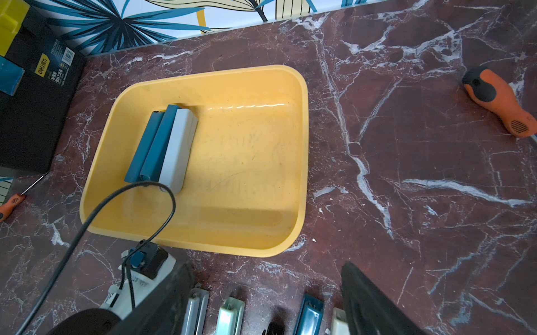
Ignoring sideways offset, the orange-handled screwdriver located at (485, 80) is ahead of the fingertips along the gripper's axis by 20.6 cm.
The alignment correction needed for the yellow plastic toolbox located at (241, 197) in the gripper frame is 3.8 cm left and 9.5 cm down.
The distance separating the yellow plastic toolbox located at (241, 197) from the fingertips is 21.7 cm.
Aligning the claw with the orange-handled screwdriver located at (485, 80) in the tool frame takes 28.9 cm right and 6.9 cm up.
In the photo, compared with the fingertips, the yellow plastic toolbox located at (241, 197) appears higher.
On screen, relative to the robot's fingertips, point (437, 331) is lower.
